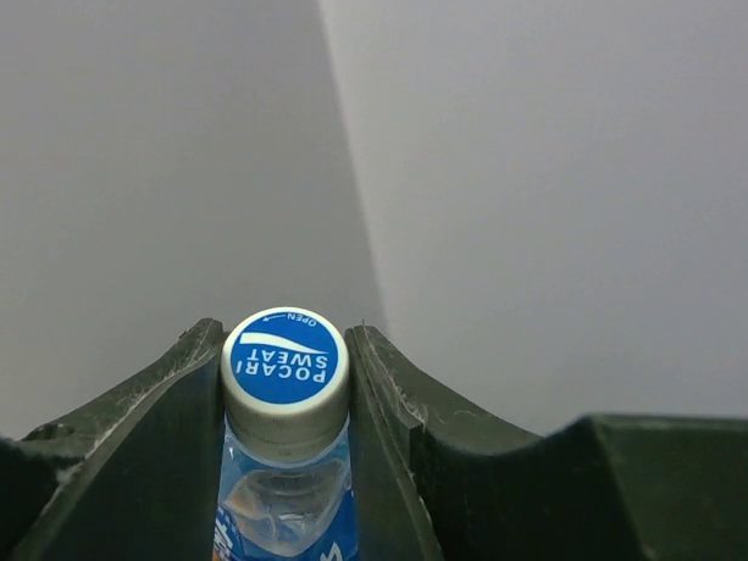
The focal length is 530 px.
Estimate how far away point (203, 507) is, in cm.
10.1
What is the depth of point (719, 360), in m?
0.358
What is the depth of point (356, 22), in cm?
55.7
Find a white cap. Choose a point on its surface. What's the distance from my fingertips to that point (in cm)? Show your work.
Where the fingertips would meet: pixel (286, 332), depth ≈ 14.9 cm
White cap: pixel (284, 353), depth ≈ 11.8 cm
Forward = object depth − fingertip depth = 11.8 − 14.9 = -3.1 cm
Right of the fingertips ≈ 0.0 cm
Down from the fingertips ≈ 0.1 cm
Straight-line distance = √(forward² + right² + down²) = √((-3.1)² + 0.0² + 0.1²) = 3.1 cm
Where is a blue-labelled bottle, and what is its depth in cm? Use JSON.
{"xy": [284, 515], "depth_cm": 13.7}
